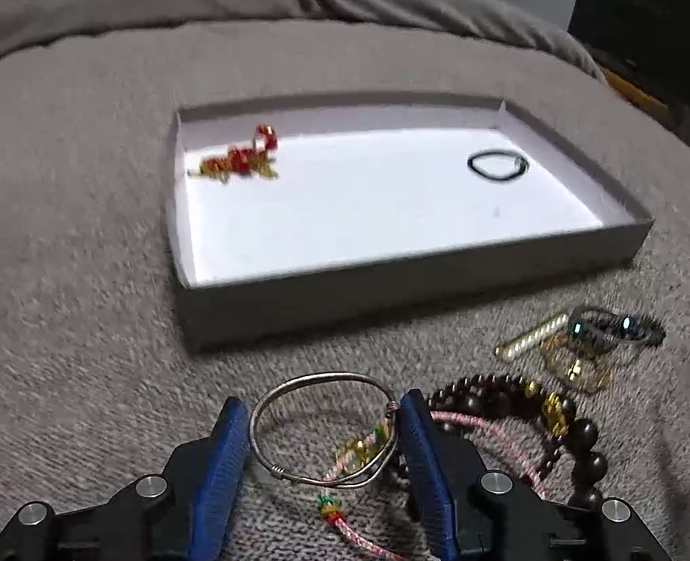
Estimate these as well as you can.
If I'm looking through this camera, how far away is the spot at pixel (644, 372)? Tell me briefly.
Approximately 179 millimetres.
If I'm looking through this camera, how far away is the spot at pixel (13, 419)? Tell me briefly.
Approximately 119 millimetres.
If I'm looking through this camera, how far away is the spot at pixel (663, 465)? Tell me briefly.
Approximately 147 millimetres.
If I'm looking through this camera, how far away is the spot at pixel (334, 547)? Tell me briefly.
Approximately 112 millimetres.
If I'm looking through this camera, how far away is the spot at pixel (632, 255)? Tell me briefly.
Approximately 243 millimetres.
